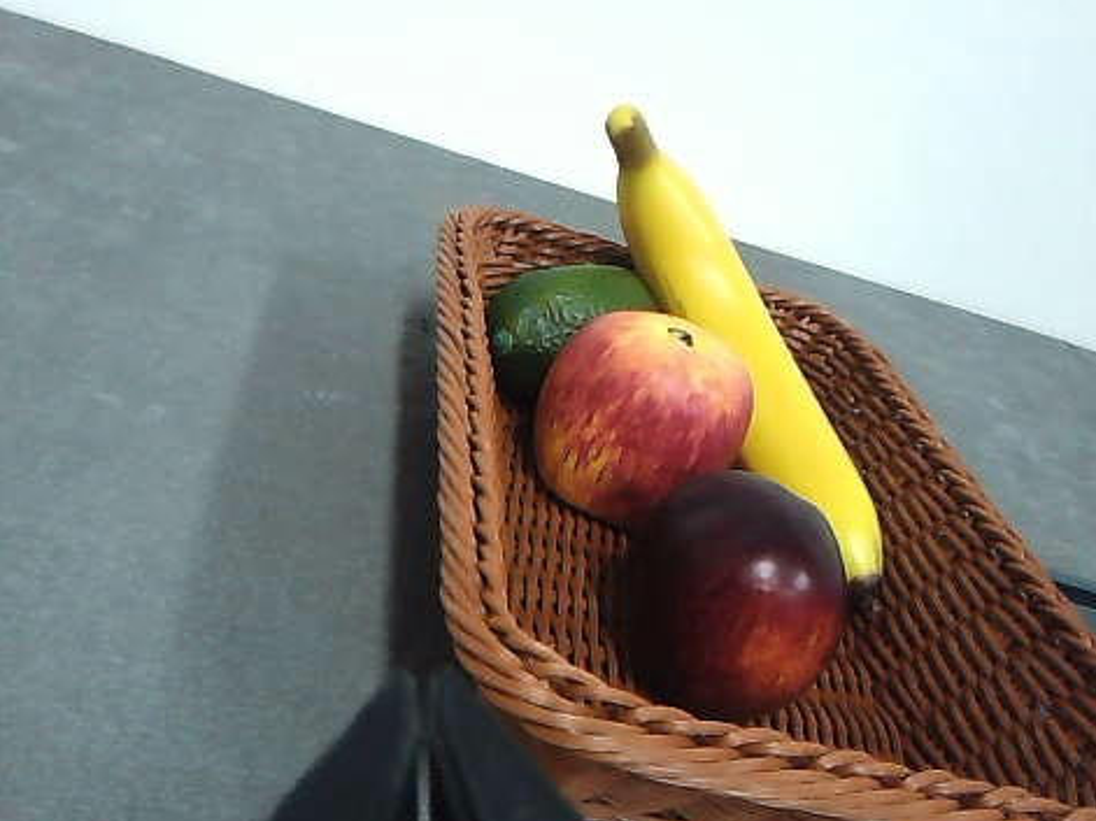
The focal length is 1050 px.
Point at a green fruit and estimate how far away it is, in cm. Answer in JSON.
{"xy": [561, 317], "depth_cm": 39.4}
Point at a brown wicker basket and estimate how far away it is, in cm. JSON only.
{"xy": [689, 761], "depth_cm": 21.3}
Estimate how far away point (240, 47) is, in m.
0.68
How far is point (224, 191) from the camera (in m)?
0.54
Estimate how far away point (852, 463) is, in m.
0.41
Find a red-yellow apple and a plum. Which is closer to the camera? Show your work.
Red-yellow apple: at (641, 415), depth ≈ 33.3 cm
Plum: at (743, 591), depth ≈ 27.1 cm
Comparison: 27.1 < 33.3
Closer: plum
